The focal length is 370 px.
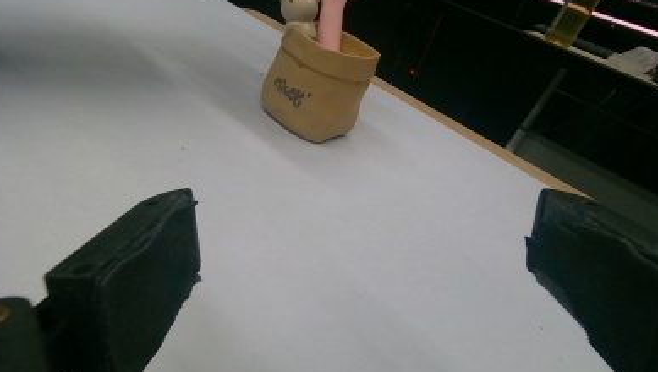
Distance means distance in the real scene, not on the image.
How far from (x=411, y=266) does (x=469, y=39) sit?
1709 millimetres

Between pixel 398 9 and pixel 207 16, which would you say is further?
pixel 398 9

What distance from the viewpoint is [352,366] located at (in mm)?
157

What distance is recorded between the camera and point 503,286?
0.748 ft

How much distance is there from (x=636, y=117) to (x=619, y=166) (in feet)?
0.630

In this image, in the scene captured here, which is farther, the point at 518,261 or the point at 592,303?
the point at 518,261

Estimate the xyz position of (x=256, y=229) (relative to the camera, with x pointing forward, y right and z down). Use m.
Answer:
(0.205, -0.040, 0.024)

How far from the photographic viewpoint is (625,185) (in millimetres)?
1396

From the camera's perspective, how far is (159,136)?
0.248m

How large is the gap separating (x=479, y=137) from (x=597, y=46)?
1175 millimetres

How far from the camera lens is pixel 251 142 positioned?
27.6 cm

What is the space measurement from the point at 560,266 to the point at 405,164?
0.804 feet

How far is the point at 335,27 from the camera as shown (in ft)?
0.976

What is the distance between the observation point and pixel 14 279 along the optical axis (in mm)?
145

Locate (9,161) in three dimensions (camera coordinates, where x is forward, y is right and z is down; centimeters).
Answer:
(19.1, -16.6, -1.3)

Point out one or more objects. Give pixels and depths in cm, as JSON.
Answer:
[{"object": "pot", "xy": [317, 92], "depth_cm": 27.8}, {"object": "brush handle", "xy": [334, 16], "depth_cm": 29.5}, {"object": "bottle", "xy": [577, 9], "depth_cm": 102.0}]

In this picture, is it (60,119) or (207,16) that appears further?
(207,16)

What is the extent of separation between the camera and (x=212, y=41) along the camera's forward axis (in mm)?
428
